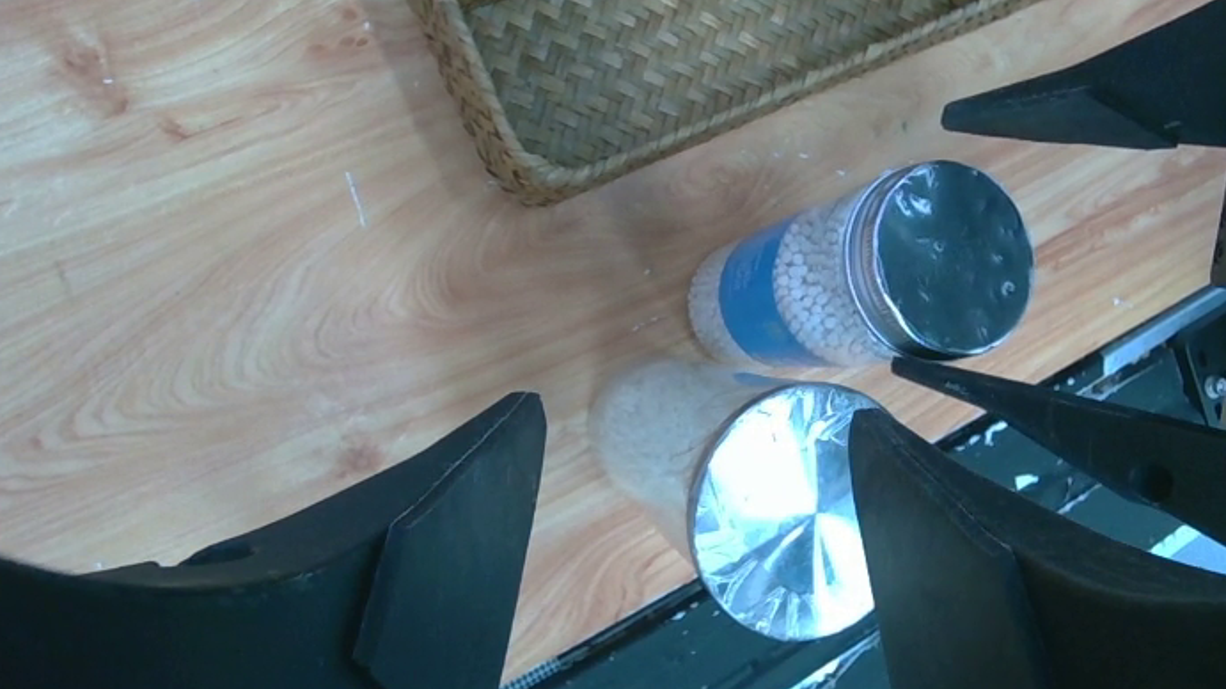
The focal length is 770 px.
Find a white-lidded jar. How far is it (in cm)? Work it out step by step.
Position in the image: (889, 274)
Endpoints: (843, 197), (876, 361)
Span in the image = √((876 - 843)² + (361 - 197)²) = 167 px
Physical span ≈ 5.0 cm
Depth = focal length · physical span / span in the image = 770 · 5.0 / 167 = 23.1 cm
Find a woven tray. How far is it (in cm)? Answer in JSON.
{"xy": [637, 20], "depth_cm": 33.7}
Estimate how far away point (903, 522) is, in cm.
10.9
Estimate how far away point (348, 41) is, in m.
0.301
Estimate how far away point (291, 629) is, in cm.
6.0
